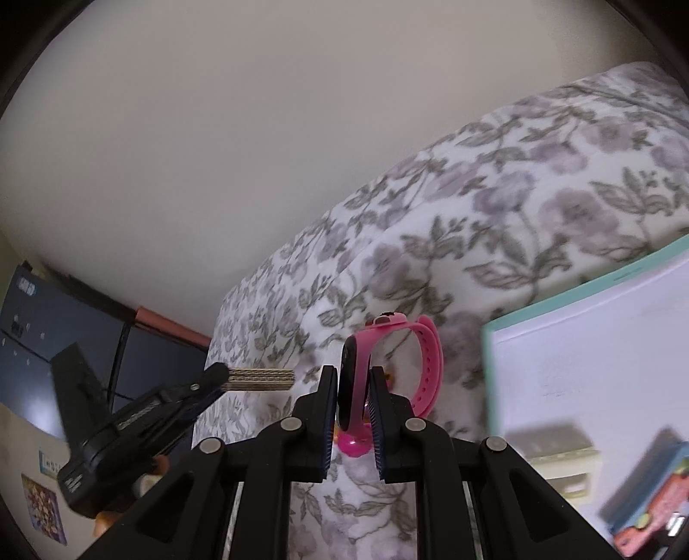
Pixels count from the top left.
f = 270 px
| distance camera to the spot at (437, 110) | 27.5 cm |
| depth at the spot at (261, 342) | 47.8 cm |
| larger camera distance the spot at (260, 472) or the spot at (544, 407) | the spot at (544, 407) |
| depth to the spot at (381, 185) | 37.1 cm |
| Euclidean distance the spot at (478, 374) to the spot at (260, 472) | 17.1 cm |
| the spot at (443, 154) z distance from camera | 29.0 cm |
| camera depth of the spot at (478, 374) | 17.7 cm |
